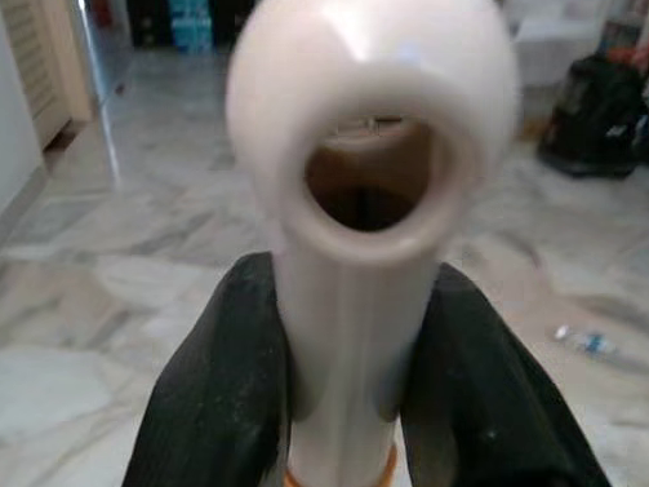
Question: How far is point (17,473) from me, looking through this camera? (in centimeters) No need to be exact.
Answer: ~88 centimeters

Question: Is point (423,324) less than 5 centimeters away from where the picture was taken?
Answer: no

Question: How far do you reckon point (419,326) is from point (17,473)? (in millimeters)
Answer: ~1045 millimeters

